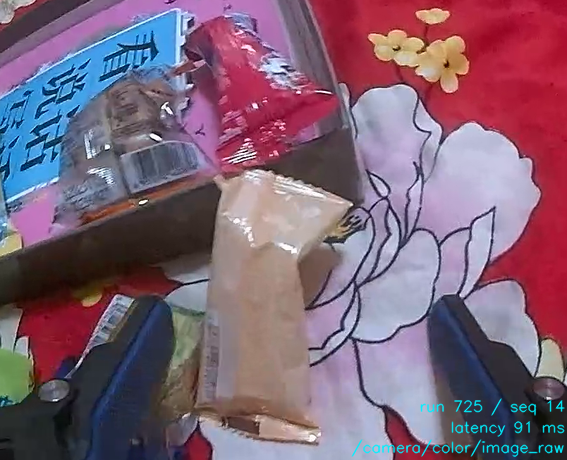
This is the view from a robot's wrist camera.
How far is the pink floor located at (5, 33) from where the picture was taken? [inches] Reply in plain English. About 10.7 inches from the camera.
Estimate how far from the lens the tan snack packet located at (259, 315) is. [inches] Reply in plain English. 4.4 inches from the camera.
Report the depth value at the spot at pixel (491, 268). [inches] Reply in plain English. About 4.7 inches.
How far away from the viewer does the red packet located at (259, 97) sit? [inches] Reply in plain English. The red packet located at (259, 97) sits about 5.0 inches away.
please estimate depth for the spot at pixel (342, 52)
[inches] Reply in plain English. Depth: 7.1 inches.
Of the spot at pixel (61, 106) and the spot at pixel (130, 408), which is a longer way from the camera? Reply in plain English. The spot at pixel (61, 106) is the more distant one.
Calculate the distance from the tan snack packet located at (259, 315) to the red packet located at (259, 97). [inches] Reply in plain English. About 2.5 inches, straight-line.
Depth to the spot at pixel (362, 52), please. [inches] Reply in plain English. About 7.0 inches.
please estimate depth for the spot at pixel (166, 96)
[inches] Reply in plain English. Roughly 6.6 inches from the viewpoint.
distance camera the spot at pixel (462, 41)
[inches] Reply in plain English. The spot at pixel (462, 41) sits about 6.5 inches away.
